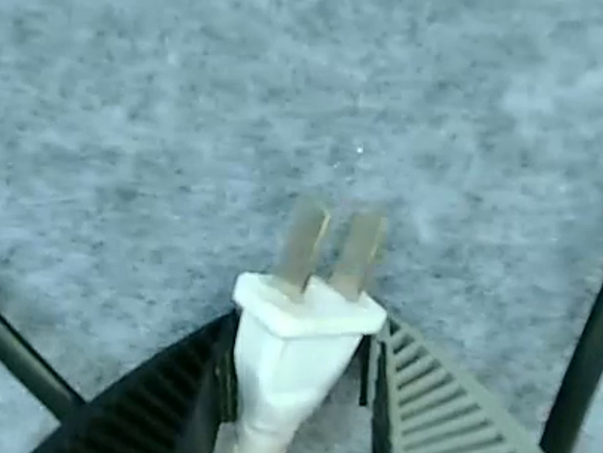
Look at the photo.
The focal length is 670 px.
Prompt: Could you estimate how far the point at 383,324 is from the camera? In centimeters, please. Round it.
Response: 11cm

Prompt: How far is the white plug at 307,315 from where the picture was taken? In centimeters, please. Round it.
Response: 11cm

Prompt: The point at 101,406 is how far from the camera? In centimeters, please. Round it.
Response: 10cm

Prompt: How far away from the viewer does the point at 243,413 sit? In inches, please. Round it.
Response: 5in

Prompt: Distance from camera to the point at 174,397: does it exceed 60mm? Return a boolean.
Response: true

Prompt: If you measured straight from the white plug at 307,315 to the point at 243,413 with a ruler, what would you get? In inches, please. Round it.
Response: 1in

